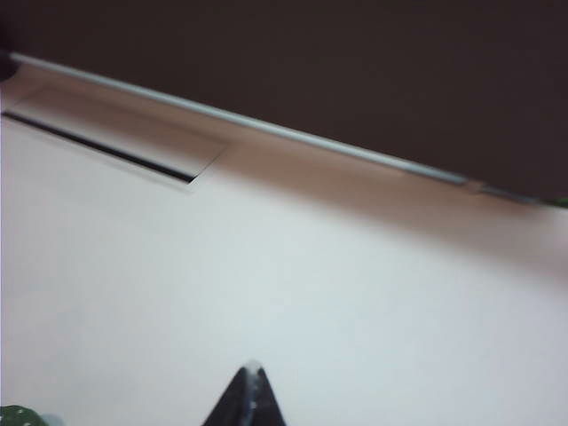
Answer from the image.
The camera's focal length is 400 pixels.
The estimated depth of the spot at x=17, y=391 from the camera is 33 centimeters.
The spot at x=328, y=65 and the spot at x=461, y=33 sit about 14 centimeters from each other.
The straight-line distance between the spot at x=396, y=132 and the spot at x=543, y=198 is 18 centimeters.
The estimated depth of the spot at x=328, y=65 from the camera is 46 centimeters.
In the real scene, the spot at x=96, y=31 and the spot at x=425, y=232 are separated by 54 centimeters, point to point.
